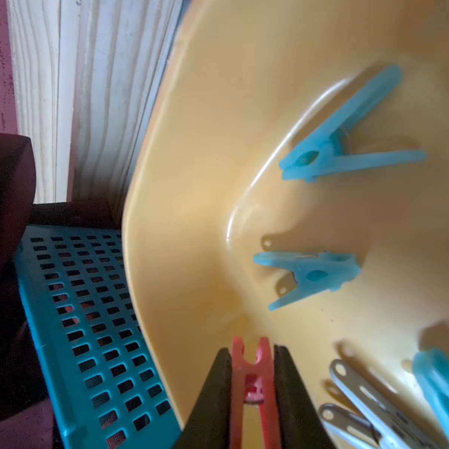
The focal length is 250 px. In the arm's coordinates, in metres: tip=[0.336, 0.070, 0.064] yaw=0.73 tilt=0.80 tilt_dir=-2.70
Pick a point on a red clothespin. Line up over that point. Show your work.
Red clothespin: at (251, 384)
Going straight down, the gripper lands at: (318, 308)
Gap right in the image ≈ 0.010 m, ignoring height (the point only appears left of the landing spot because of the viewpoint)
Gap up in the image ≈ 0.005 m, ignoring height (the point only appears below the landing spot because of the viewpoint)
Image right, in the arm's axes = (cos(yaw), sin(yaw)) = (cos(0.73), sin(0.73)) = (0.745, 0.667)
Image up, in the arm's axes = (-sin(yaw), cos(yaw)) = (-0.667, 0.745)
Move = gap right × image right + gap up × image up = 0.010 × (0.745, 0.667) + 0.005 × (-0.667, 0.745) = (0.004, 0.010) m
Goal = tip + move = (0.336, 0.070) + (0.004, 0.010) = (0.340, 0.080) m
Distance to move = √(0.004² + 0.010²) = 0.011 m
Already lined up (within 0.02 m)? 0.011 < 0.02, so yes
